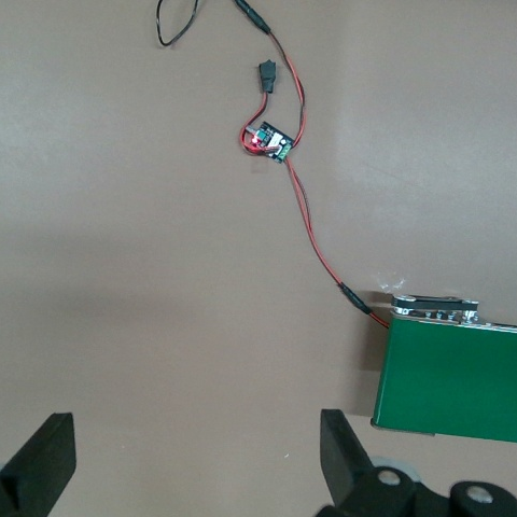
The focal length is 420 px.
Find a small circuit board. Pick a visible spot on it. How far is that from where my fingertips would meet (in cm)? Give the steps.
Where the fingertips would meet: pixel (200, 420), depth ≈ 16.4 cm
Small circuit board: pixel (267, 137), depth ≈ 54.8 cm
Ahead = object depth - fingertip depth = 54.8 - 16.4 = 38.4 cm
Right of the fingertips ≈ 6.5 cm
Down from the fingertips ≈ -22.7 cm
Straight-line distance = sqrt(ahead^2 + right^2 + down^2) = sqrt(38.4^2 + 6.5^2 + (-22.7)^2) = 45.1 cm
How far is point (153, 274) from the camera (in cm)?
59.5
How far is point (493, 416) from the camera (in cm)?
53.7
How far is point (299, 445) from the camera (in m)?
0.632
